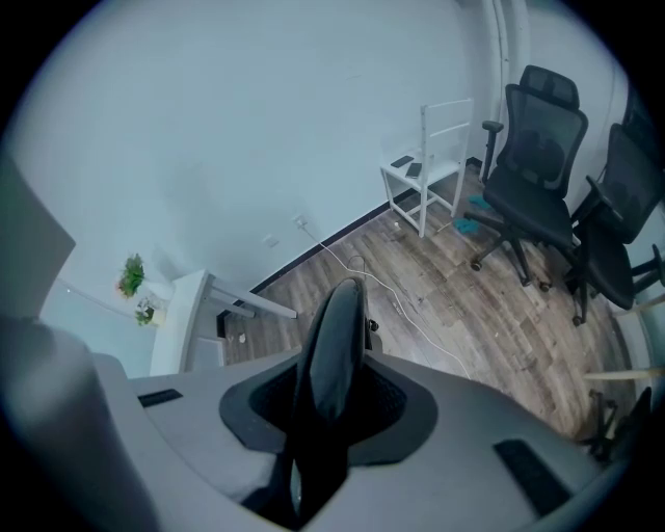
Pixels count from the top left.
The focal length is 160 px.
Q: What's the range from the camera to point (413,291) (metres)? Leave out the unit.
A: 0.945
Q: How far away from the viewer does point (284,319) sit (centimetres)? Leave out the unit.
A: 122.4
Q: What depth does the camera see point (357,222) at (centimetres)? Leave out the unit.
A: 130.2
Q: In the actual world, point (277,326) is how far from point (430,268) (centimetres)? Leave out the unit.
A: 123.7
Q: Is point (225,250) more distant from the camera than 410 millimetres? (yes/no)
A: Yes.
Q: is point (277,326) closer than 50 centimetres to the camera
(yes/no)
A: No.
